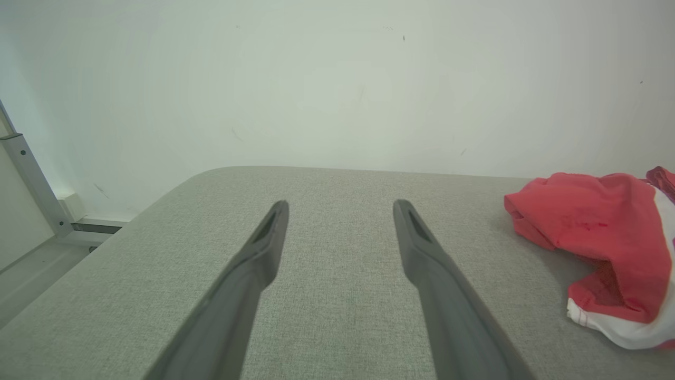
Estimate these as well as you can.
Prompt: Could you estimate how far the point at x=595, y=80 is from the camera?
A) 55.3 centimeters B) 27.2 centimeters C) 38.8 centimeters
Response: A) 55.3 centimeters

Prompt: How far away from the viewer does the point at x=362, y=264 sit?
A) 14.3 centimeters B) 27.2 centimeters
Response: B) 27.2 centimeters

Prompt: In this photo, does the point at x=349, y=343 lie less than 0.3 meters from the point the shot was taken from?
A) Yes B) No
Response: A) Yes

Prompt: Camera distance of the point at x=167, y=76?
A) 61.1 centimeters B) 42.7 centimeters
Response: A) 61.1 centimeters

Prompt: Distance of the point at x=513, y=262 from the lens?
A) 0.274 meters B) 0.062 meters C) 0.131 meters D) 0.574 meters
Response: A) 0.274 meters

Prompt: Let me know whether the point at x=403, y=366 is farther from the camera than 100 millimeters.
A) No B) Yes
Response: B) Yes

